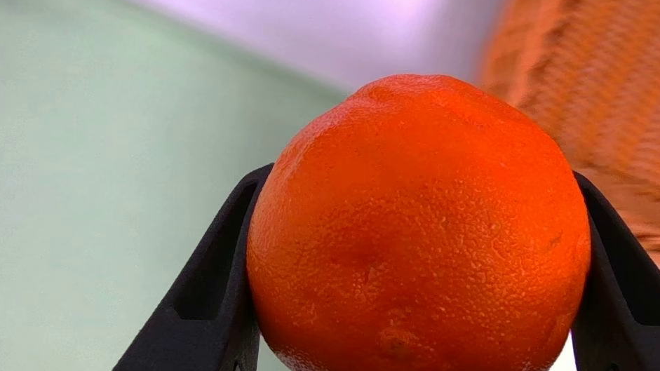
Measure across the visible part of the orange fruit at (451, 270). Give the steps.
True size ≈ 6.1 cm
Endpoints: (270, 175), (567, 332)
Size in the image = √((567 - 270)² + (332 - 175)²) = 336 px
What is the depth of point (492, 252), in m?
0.071
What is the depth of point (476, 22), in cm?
26.1
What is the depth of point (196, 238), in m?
0.255
